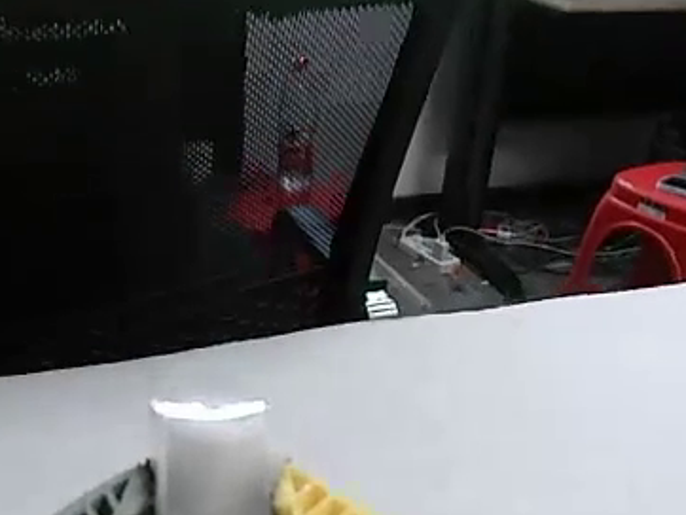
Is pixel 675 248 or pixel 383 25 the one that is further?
pixel 675 248

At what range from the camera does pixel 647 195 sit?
1.594m

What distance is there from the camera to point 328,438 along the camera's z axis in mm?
396

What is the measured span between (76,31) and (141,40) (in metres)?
0.034

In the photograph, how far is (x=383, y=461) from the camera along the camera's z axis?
0.385 m

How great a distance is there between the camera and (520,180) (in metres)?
2.317

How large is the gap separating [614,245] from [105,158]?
152.2 cm

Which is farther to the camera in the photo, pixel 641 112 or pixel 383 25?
pixel 641 112

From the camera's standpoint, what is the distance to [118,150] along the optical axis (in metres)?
0.499

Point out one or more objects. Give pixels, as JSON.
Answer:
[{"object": "black mesh chair", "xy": [12, 144]}]

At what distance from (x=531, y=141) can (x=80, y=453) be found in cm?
202.3

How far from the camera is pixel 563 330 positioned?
0.500 meters

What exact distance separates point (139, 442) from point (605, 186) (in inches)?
86.27

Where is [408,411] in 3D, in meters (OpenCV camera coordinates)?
(0.032, 0.076, 0.421)

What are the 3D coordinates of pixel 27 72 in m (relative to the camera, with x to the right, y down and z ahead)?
(-0.167, -0.098, 0.445)

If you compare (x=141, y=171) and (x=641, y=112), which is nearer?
(x=141, y=171)

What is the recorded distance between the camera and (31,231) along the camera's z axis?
51.4cm

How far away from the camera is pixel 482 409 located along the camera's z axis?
1.396 ft
